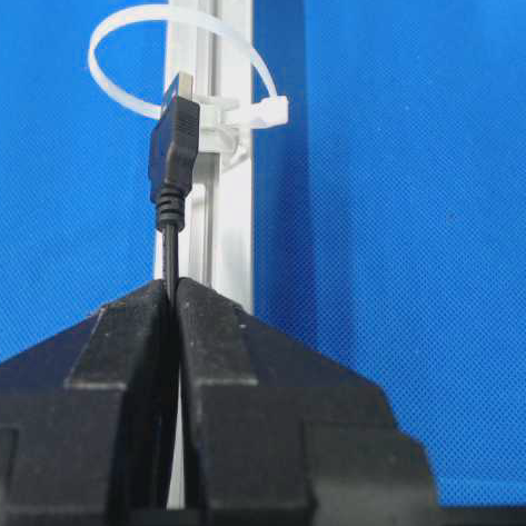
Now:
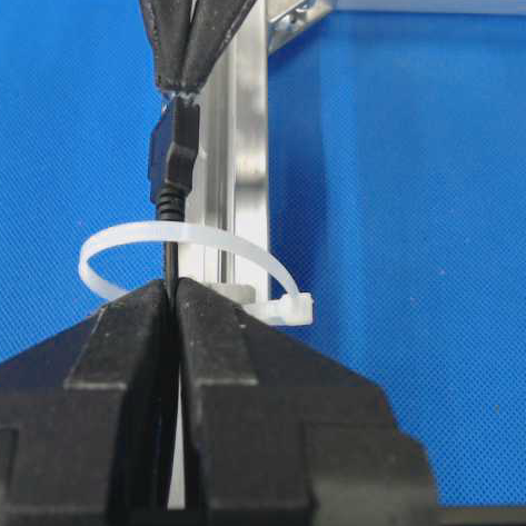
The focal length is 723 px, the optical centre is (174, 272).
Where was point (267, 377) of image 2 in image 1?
on the gripper
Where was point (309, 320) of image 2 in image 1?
[286, 119]
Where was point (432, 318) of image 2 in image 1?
[396, 145]
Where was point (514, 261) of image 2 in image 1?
[470, 99]
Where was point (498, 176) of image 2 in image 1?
[459, 29]
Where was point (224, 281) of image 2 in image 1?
[213, 95]
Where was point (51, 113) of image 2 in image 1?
out of view
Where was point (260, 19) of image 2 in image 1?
out of view
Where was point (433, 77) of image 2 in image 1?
out of view
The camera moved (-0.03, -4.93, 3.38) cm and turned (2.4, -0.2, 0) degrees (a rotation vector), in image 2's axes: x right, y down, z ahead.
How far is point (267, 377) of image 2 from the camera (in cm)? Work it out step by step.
Match in image 1: it moves with the camera, so can't triangulate
Estimated depth ≈ 9.6 cm
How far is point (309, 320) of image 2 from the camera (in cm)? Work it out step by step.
Match in image 1: (286, 119)
Lens distortion: small
With the camera's turn undone = (286, 119) rotated by (-2.4, 0.2, 0) degrees = (288, 150)
Parallax in y = 150 - 320 = -170 px
Pixels from centre = 150 - 272 = -122 px
Depth = (focal length × move down - pixels from centre × move ahead) / parallax = (723 × (-4.93) - (-122) × 3.38) / (-170) = (-3564.39 - (-412.36)) / (-170) = -3152.03 / (-170) = 18.5 cm
